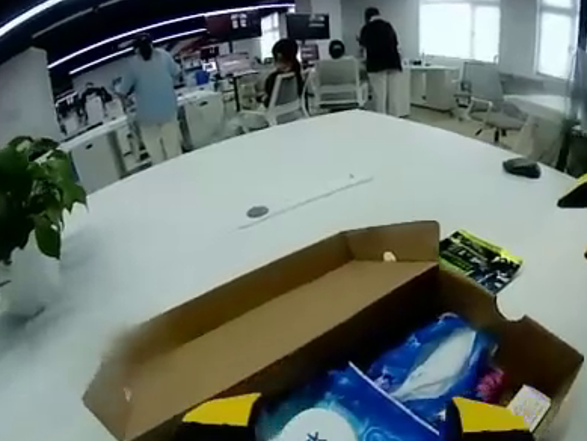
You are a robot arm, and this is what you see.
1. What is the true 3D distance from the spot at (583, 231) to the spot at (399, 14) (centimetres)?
558.7 centimetres
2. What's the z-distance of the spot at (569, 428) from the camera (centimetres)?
15.3 centimetres
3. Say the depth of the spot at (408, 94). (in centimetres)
364.8 centimetres
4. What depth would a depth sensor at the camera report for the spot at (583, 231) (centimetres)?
38.4 centimetres
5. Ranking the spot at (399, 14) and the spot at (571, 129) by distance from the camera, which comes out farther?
The spot at (399, 14)
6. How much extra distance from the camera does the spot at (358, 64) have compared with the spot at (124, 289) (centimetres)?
249.1 centimetres
